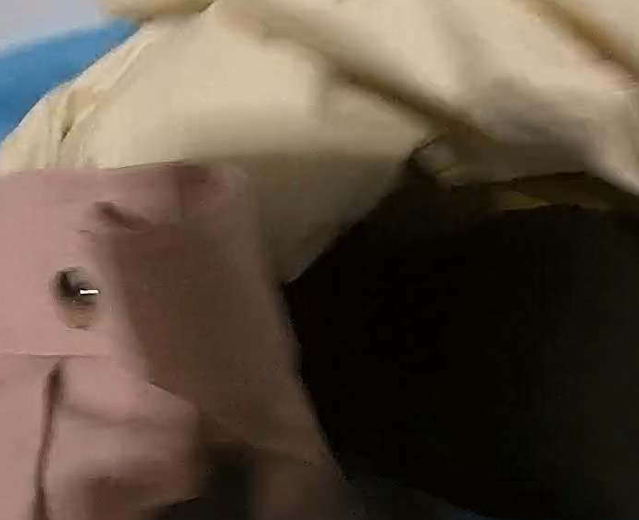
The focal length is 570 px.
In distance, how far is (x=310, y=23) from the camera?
133 millimetres

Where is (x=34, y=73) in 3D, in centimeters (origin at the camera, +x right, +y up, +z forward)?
(-18.2, 12.6, 32.6)

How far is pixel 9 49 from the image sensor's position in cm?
31.4

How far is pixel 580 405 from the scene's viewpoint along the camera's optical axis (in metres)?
0.136

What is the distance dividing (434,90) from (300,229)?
0.172 ft

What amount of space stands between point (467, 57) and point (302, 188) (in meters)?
0.054

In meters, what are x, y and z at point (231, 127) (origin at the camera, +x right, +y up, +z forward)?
(-0.022, 0.034, 0.142)

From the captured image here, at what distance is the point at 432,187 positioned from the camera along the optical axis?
0.172 m

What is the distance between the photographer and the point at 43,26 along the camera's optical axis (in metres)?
0.301

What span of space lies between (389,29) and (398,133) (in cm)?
2.9

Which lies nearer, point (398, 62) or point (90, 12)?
point (398, 62)

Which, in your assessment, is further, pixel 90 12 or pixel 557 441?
pixel 90 12

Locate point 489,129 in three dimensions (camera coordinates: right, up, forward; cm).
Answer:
(3.9, 3.1, 12.6)

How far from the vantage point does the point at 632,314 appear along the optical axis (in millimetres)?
136

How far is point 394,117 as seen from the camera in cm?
14.4

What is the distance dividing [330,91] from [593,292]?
0.284 feet

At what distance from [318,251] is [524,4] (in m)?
0.088

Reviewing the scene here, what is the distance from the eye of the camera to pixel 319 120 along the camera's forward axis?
142mm

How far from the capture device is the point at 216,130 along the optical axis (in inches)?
5.62
